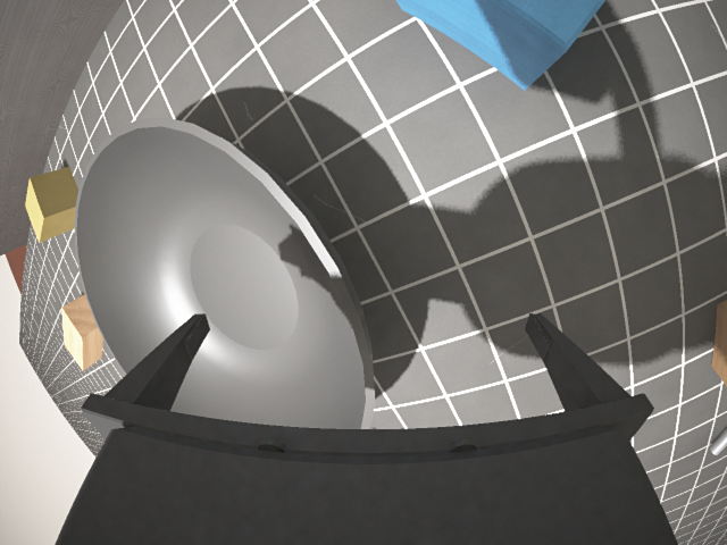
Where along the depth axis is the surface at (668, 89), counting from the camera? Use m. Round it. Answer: 0.07
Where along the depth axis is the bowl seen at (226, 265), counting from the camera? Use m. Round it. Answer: 0.16
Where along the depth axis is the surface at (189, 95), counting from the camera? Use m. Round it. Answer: 0.13
